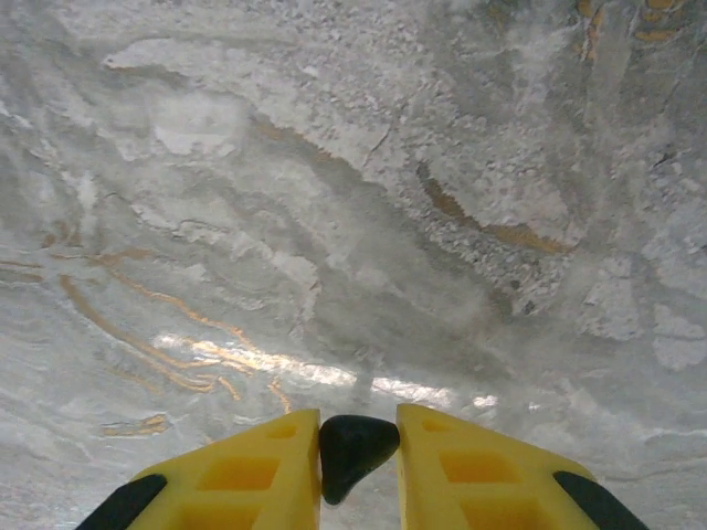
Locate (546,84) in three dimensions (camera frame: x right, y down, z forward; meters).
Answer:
(0.041, -0.038, 0.091)

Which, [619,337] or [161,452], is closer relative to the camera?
[619,337]

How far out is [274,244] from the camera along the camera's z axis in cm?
10.9

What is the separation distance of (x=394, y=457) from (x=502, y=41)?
10.6cm

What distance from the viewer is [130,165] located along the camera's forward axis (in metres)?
0.110

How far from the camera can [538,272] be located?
10.1cm

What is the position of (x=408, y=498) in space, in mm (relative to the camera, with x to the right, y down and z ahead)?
(10, 44, 80)

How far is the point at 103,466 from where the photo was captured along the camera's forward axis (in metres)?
0.137

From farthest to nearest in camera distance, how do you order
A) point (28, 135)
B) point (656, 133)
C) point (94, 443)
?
1. point (94, 443)
2. point (28, 135)
3. point (656, 133)

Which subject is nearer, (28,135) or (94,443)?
(28,135)

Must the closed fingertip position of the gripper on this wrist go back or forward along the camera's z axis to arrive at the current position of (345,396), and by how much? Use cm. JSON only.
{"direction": "forward", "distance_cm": 2.4}

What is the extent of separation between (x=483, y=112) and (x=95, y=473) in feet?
0.518

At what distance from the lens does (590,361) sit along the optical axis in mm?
104

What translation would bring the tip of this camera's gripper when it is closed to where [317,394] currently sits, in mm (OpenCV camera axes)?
(-11, 0, 25)

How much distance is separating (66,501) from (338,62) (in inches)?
6.44

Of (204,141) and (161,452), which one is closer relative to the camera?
(204,141)

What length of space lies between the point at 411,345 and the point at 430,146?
0.049 m

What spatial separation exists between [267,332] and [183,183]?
0.145 ft

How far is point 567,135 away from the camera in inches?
3.64

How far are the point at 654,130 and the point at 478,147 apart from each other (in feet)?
0.118

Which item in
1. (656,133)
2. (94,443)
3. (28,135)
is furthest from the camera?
(94,443)

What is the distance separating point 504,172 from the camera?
9.6 centimetres

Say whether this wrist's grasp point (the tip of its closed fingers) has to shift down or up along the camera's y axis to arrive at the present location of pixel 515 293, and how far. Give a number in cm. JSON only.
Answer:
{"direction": "up", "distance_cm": 2.9}

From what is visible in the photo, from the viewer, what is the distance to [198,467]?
0.067 meters

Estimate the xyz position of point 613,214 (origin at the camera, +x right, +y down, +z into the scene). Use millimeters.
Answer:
(57, -11, 95)

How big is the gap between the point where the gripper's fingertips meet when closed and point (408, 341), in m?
0.026

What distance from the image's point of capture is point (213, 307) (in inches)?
4.59
